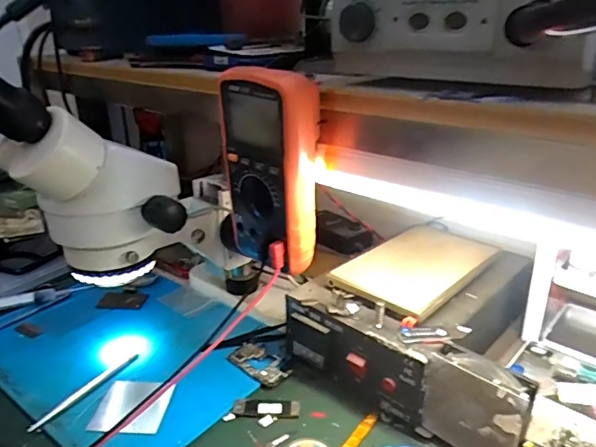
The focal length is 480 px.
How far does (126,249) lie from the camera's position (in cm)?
46.8

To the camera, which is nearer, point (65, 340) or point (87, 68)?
point (65, 340)

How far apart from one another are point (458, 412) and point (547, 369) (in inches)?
6.90

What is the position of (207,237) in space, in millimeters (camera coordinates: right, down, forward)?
(-104, 17, 555)

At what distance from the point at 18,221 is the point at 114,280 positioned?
20.61 inches

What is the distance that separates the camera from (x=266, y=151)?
40.0cm

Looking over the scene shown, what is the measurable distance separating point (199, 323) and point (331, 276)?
193mm

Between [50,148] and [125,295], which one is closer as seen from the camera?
[50,148]

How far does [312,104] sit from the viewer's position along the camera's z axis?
0.393m

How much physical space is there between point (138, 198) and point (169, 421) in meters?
0.216

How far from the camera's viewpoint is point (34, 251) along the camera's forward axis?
858 millimetres

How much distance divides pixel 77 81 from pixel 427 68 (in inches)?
21.26

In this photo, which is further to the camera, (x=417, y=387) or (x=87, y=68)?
(x=87, y=68)

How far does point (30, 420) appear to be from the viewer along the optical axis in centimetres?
45.9

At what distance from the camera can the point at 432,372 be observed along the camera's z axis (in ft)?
1.358

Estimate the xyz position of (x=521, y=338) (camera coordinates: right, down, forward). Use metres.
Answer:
(0.261, 0.135, 0.561)

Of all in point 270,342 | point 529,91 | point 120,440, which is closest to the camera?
point 529,91

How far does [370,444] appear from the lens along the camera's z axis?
43.7cm

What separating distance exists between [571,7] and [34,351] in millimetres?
608

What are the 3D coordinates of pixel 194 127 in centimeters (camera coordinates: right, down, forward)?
(-21.2, -19.7, 98.2)

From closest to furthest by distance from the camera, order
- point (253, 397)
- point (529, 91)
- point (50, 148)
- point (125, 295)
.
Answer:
1. point (529, 91)
2. point (50, 148)
3. point (253, 397)
4. point (125, 295)

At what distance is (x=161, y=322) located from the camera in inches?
24.11

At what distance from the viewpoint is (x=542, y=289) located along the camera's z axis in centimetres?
53.5
